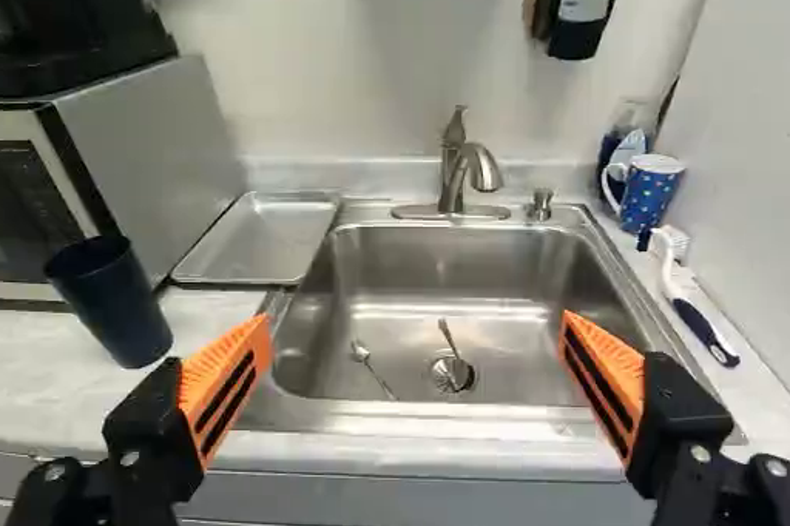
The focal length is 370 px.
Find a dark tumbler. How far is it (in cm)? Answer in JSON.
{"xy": [113, 304], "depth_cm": 41.1}
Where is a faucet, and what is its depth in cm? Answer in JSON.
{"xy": [455, 178], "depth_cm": 68.8}
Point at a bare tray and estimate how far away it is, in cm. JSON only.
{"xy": [263, 241], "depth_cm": 70.2}
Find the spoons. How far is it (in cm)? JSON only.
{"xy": [448, 337], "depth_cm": 75.4}
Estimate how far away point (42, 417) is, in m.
0.423
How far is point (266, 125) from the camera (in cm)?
78.8
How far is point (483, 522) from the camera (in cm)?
45.3
